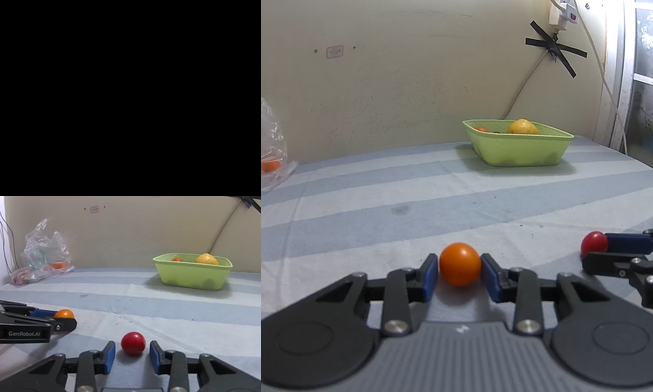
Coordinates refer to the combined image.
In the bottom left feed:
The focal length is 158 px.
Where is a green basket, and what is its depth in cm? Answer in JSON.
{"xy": [193, 277], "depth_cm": 29.9}
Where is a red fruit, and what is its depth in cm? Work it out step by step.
Location: (132, 343)
Edges: (120, 344), (145, 344)
Span in pixels = 145 - 120 = 25 px
Physical span ≈ 2.5 cm
Depth = focal length × physical span / span in pixels = 158 × 2.5 / 25 = 15.8 cm
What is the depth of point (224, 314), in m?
0.217
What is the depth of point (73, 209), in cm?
49.3
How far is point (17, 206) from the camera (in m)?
0.529
